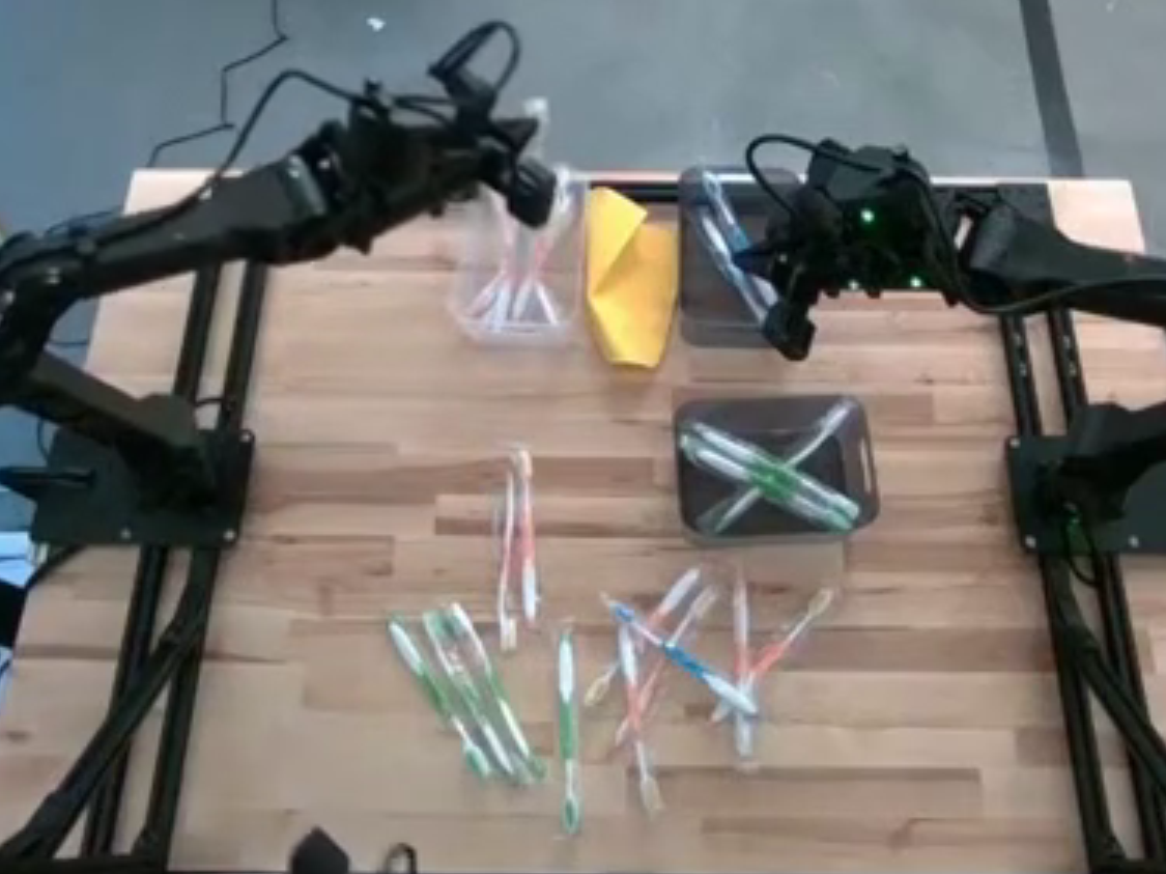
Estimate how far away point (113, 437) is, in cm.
85.1
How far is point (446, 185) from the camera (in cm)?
82.2
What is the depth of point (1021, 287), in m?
0.745
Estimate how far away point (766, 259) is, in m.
0.911
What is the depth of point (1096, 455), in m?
0.894
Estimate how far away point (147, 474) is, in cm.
90.1
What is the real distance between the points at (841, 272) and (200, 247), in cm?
51.2
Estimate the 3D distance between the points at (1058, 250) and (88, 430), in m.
0.790
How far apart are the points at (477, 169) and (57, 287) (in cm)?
33.5
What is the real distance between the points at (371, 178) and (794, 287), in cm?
37.2
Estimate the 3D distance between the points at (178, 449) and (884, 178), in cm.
65.8
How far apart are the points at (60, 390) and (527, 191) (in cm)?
39.4
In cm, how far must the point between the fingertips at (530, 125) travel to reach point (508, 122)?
3.0
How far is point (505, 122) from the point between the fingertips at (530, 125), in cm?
3.4
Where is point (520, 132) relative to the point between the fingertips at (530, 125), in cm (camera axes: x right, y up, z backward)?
-0.6, -1.3, 3.1
